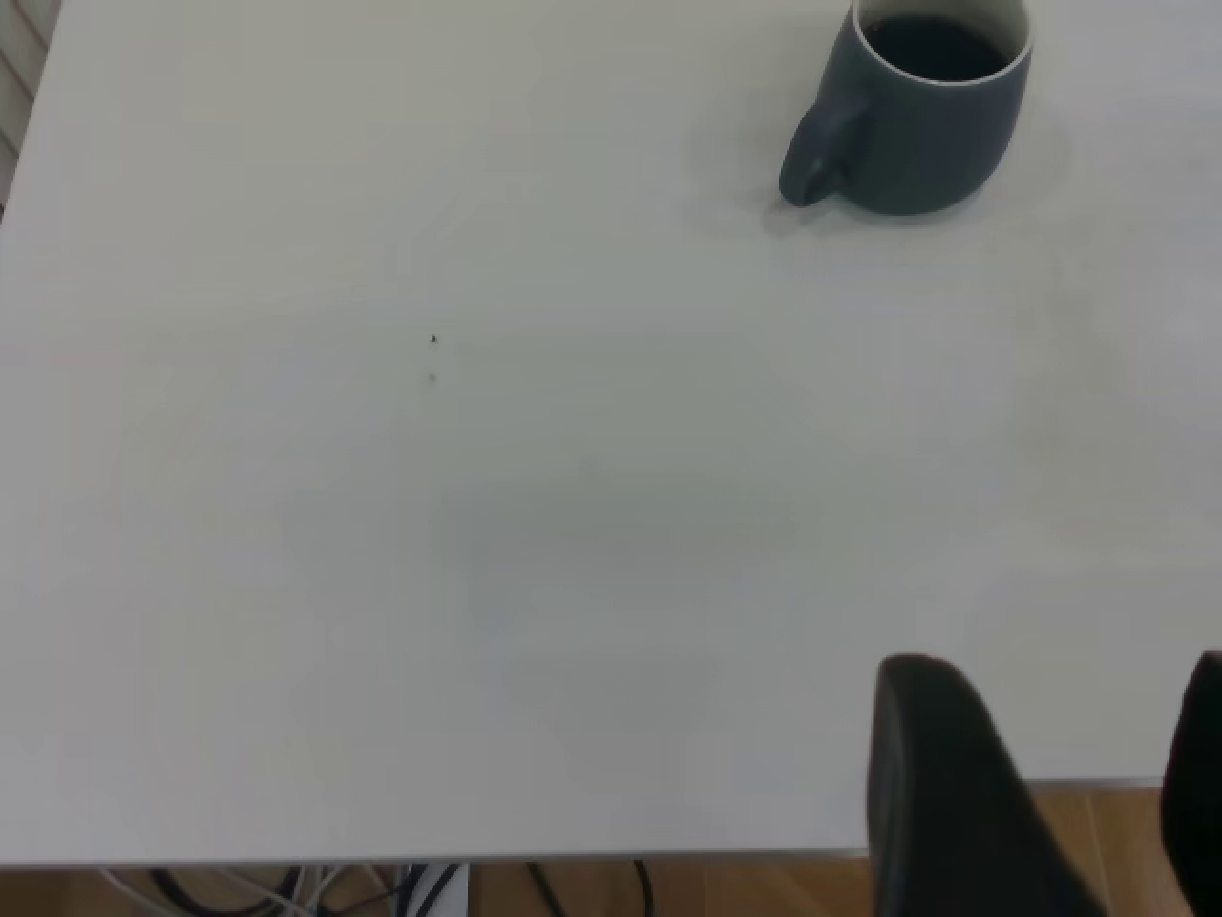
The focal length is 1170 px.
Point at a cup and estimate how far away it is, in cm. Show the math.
Position in the image: (917, 106)
Edges: (810, 107), (1020, 107)
Span in pixels = 1020 - 810 = 210 px
Actual span: about 9.3 cm
Distance from the camera = focal length * actual span / span in pixels = 1170 * 9.3 / 210 = 51.8 cm
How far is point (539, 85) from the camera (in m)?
0.624
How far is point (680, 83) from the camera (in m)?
0.624
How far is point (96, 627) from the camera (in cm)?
49.8
